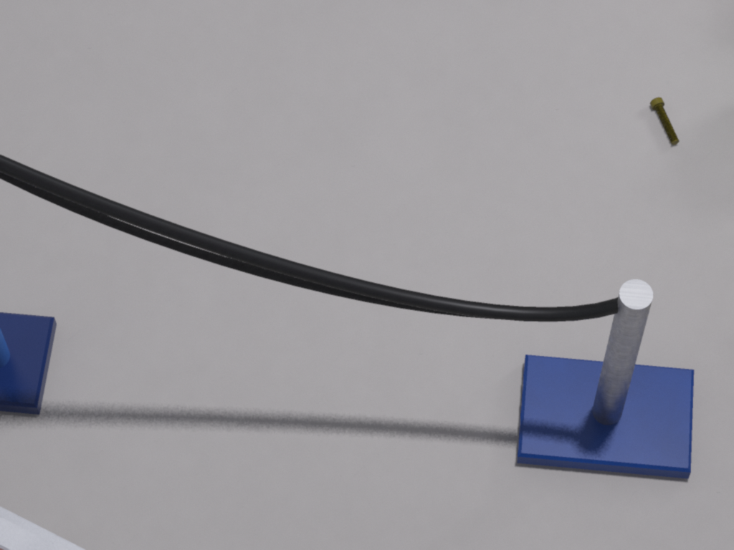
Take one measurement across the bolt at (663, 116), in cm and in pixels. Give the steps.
True size ≈ 3.7 cm
Edge pixels: (654, 98), (677, 143)
Size in the image = √((677 − 654)² + (143 − 98)²) = 51 px
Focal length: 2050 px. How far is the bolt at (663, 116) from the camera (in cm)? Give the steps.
Depth = focal length × true size ÷ size in the image = 2050 × 3.7 ÷ 51 = 148.7 cm
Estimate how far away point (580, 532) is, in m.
1.303
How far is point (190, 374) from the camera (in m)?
1.355
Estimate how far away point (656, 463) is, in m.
1.308
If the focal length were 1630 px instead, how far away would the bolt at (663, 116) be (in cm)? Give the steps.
Depth = focal length × true size ÷ size in the image = 1630 × 3.7 ÷ 51 = 118.3 cm
